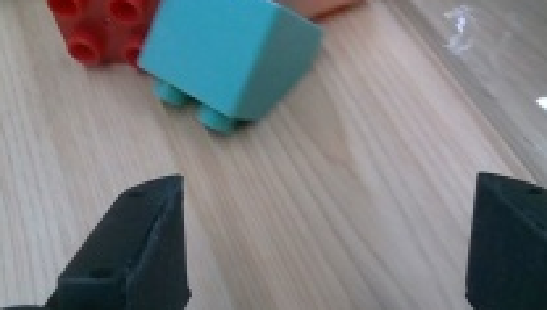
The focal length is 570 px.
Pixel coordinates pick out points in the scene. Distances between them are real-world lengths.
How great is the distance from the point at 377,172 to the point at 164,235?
7.4cm

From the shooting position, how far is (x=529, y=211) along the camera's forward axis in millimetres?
81

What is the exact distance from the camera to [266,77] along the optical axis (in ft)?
0.470

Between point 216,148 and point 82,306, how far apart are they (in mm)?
85

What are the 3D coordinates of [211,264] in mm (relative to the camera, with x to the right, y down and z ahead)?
(-14, 25, 129)

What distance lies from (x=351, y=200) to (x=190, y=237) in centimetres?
3.9

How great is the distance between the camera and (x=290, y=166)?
14.4 cm

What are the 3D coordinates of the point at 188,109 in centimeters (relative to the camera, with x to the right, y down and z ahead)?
(-2.3, -1.2, 15.7)

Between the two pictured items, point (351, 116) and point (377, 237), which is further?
point (351, 116)

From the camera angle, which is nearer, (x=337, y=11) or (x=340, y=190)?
(x=340, y=190)

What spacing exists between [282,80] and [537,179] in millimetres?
69

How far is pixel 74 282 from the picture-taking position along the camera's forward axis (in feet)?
0.214

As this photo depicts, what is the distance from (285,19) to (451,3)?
68 millimetres

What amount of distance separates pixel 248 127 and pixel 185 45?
0.087ft

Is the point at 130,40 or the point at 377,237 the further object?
the point at 130,40

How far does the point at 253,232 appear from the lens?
0.438 feet

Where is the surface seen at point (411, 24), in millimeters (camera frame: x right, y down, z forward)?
(42, -39, 173)

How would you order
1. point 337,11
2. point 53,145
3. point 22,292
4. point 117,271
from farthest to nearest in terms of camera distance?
point 337,11
point 53,145
point 22,292
point 117,271

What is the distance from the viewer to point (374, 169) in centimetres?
14.3

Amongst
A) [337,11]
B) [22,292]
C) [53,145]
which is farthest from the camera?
[337,11]

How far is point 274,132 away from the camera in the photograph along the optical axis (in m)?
0.151

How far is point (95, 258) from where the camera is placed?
0.230ft

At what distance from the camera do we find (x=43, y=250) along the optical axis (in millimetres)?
133
